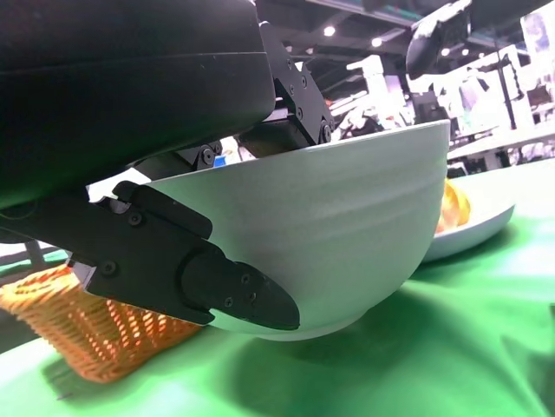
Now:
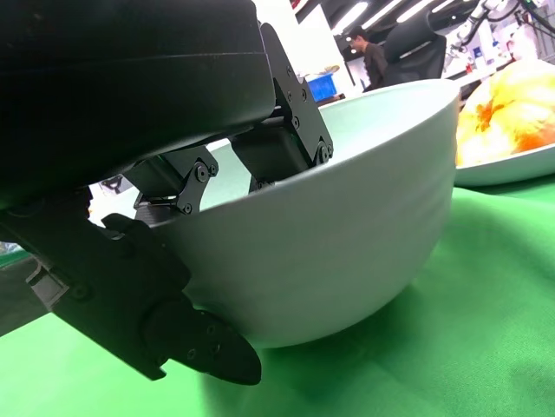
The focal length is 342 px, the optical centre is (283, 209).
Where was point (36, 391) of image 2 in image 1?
out of view
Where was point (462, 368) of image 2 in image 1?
out of view
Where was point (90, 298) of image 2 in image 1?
on the gripper
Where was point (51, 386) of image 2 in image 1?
out of view
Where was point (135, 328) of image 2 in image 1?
on the gripper
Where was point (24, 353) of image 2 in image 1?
out of view
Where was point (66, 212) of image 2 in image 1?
on the gripper
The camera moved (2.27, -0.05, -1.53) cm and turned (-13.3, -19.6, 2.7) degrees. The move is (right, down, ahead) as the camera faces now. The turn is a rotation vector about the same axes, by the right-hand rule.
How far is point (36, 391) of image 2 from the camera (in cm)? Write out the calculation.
Match in image 1: out of view, so can't triangulate
Depth ~ 26.2 cm
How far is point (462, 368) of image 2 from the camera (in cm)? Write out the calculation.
Match in image 1: out of view, so can't triangulate
Depth ~ 12.2 cm
